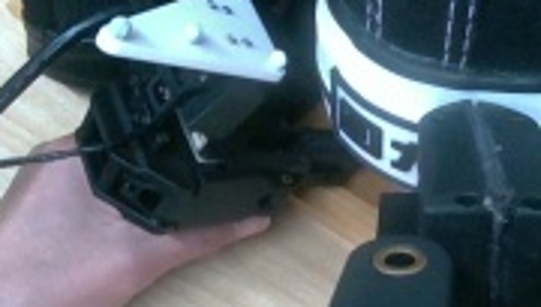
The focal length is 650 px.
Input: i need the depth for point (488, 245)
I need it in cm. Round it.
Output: Around 8 centimetres.
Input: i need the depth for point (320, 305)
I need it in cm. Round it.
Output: Around 33 centimetres.
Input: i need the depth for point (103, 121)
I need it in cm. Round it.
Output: Around 27 centimetres.
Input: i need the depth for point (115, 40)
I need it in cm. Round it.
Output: Around 21 centimetres.
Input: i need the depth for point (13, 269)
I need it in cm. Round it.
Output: Around 29 centimetres.
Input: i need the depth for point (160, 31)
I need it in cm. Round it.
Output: Around 23 centimetres.
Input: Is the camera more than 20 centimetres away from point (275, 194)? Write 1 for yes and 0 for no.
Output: 1
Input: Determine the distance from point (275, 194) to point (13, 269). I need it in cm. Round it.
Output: approx 11 centimetres
